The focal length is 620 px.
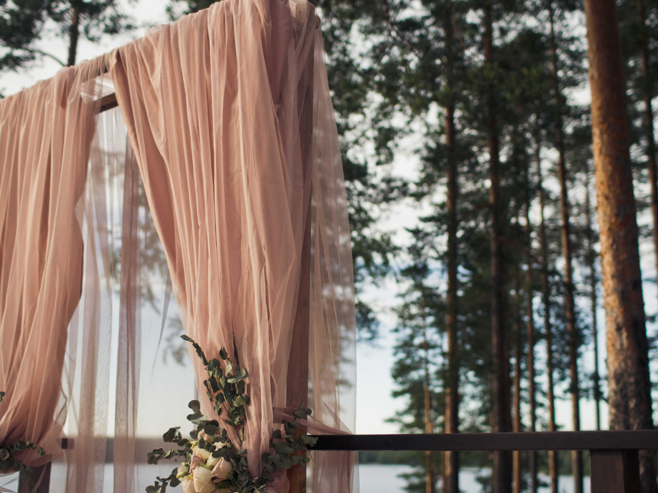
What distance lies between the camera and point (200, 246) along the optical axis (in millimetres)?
1908

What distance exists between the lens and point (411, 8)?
7.38 m

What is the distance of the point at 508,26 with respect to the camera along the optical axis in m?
8.20

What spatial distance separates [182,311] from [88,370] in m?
0.63

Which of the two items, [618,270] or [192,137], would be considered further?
[618,270]

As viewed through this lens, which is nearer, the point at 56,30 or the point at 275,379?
the point at 275,379

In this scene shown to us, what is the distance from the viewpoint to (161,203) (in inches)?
84.5

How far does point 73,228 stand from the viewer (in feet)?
8.06

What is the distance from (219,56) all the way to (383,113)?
231 inches

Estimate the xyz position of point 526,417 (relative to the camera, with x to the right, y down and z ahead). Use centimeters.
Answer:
(434, 376, 1337)

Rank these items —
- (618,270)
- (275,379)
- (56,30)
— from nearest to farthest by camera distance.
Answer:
(275,379)
(618,270)
(56,30)

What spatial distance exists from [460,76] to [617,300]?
3888mm

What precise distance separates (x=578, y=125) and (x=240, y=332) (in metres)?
9.43

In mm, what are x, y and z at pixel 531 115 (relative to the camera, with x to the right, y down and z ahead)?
(3347, -2162, 10038)

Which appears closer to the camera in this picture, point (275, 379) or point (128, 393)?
point (275, 379)

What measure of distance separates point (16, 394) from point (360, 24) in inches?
236

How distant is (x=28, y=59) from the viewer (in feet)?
20.3

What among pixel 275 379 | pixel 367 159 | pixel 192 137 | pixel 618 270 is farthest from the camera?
pixel 367 159

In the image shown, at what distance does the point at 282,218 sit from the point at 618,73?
3.63 metres

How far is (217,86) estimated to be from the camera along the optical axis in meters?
1.98

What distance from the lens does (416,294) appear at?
35.4 ft

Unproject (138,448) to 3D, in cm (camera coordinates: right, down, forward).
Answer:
(-65, 69, 212)

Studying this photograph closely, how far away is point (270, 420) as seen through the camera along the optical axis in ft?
5.44
